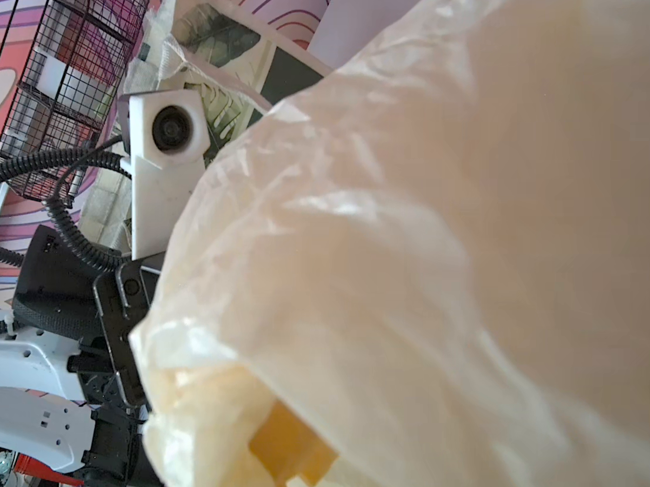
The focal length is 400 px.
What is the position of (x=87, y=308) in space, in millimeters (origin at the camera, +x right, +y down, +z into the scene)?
(-152, 40, 223)

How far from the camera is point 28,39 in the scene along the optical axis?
508 millimetres

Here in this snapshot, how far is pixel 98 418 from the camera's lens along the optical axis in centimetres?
43.5

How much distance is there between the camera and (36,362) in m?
0.256

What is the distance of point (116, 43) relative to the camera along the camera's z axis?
22.31 inches

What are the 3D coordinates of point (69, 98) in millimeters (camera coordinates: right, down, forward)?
(-328, -178, 444)

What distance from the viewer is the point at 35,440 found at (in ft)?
1.173

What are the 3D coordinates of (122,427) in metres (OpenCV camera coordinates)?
(-0.261, 0.227, 0.461)

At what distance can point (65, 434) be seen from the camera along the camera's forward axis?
389 mm

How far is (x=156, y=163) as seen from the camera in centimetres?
17.7

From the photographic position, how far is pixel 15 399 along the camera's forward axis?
353mm

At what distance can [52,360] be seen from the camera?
0.255 metres
